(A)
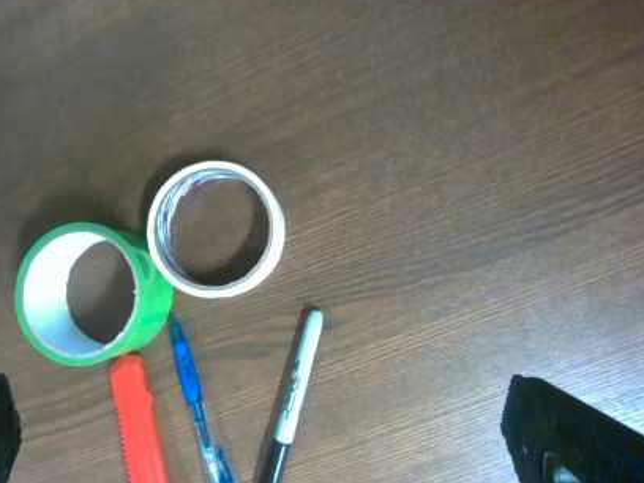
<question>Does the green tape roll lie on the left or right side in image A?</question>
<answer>Left.</answer>
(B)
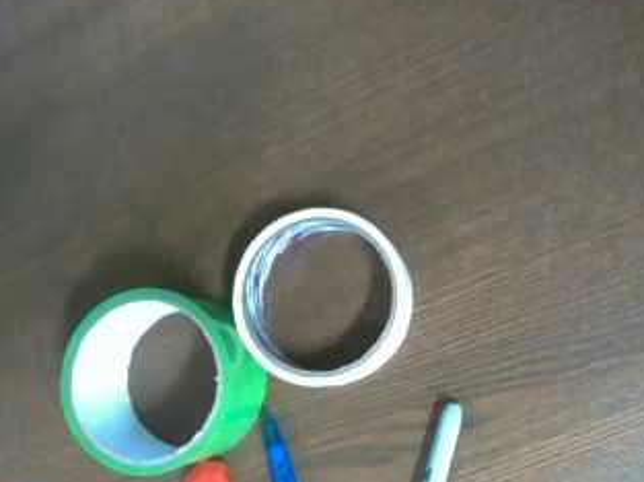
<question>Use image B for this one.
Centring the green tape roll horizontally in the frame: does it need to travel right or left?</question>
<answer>Right.</answer>
